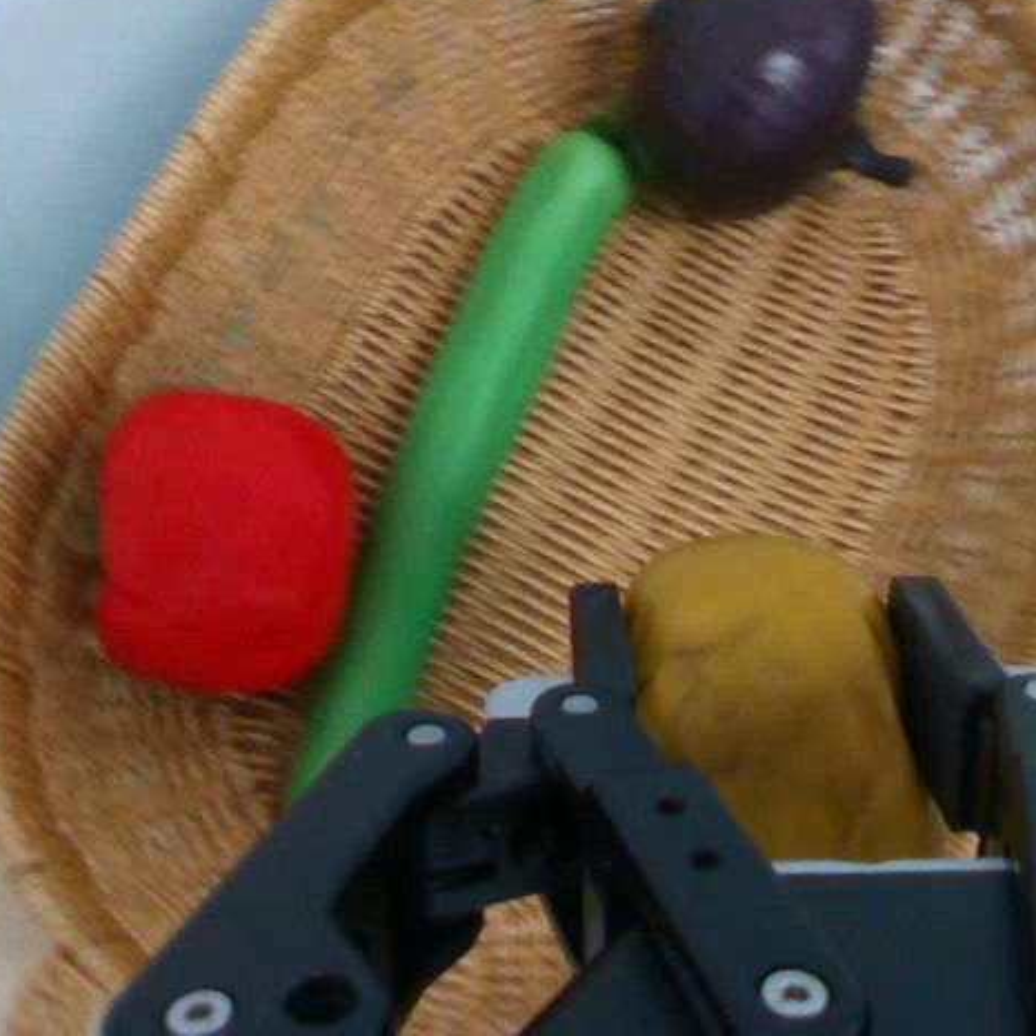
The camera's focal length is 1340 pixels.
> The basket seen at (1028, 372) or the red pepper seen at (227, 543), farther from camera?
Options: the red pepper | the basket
the basket
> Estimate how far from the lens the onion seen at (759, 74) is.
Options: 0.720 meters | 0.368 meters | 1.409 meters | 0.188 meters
0.368 meters
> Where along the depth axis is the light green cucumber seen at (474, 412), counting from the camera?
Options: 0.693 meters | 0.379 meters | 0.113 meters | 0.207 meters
0.379 meters
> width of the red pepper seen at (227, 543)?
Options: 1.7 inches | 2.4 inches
2.4 inches
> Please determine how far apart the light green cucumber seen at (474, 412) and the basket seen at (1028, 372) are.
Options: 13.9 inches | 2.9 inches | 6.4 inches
6.4 inches
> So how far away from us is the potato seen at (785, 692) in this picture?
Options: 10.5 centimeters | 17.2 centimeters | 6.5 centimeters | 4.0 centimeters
17.2 centimeters
